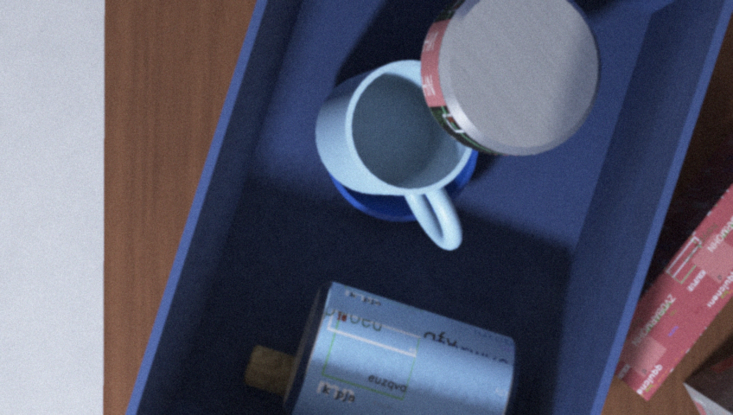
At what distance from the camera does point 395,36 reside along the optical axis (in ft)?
2.39

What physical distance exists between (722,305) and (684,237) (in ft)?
0.13

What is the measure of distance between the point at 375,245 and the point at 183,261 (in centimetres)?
18.8

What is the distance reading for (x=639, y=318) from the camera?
64.8cm

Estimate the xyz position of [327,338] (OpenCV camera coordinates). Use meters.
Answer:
(-0.020, 0.065, 0.640)

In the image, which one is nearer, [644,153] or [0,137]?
[644,153]

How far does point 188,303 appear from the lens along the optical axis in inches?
25.02

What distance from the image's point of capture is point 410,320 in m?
0.66

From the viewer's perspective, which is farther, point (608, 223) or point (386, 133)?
point (386, 133)

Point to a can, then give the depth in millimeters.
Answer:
[397, 361], 642 millimeters

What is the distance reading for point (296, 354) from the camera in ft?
2.40

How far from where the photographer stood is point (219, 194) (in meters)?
0.62

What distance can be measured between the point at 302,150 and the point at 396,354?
0.15 meters

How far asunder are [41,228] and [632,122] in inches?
32.05

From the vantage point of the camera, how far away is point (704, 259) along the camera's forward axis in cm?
64.7

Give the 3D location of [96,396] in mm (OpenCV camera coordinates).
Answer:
(-283, 198, 1340)

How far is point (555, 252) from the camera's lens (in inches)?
28.79
